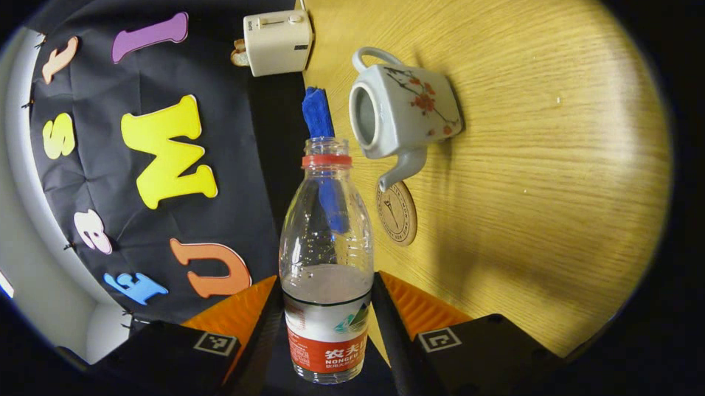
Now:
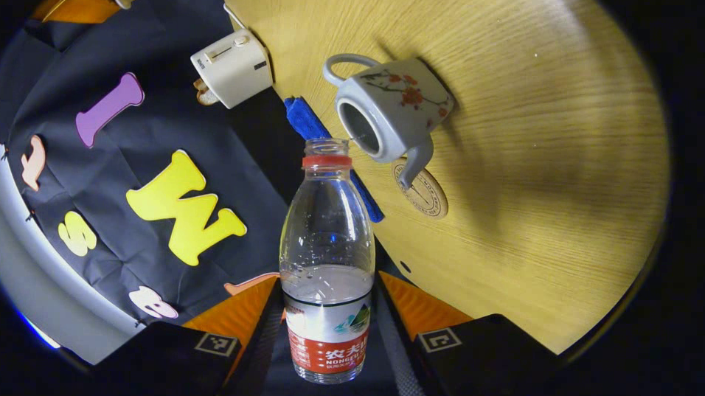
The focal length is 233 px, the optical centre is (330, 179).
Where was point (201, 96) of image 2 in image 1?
[235, 55]
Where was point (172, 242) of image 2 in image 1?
[142, 178]
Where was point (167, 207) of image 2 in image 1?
[153, 142]
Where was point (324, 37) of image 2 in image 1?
[370, 37]
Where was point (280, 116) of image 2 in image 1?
[296, 101]
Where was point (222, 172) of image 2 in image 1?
[219, 130]
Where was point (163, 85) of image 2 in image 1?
[207, 33]
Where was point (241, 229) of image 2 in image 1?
[212, 191]
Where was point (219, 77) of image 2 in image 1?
[260, 44]
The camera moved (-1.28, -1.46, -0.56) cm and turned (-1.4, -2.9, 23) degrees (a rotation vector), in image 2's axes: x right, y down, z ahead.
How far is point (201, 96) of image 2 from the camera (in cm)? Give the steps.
Match in image 1: (235, 55)
Lens distortion: too large to triangulate
Depth ≈ 55.3 cm
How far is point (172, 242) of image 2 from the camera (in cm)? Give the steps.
Match in image 1: (142, 178)
Lens distortion: too large to triangulate
Depth ≈ 60.0 cm
